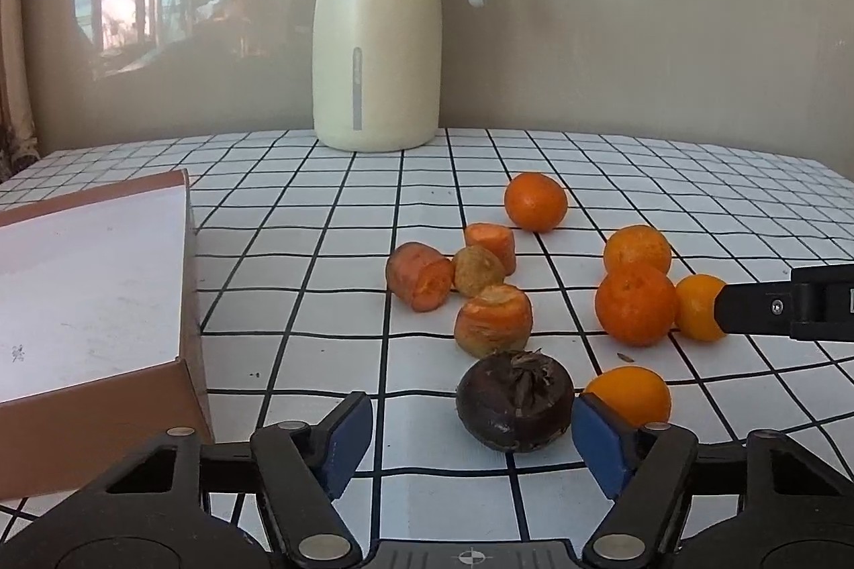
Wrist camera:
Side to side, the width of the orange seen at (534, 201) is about 4.2 centimeters.
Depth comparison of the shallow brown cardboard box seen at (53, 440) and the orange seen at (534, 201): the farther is the orange.
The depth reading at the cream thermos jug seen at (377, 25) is 41.4 centimeters.
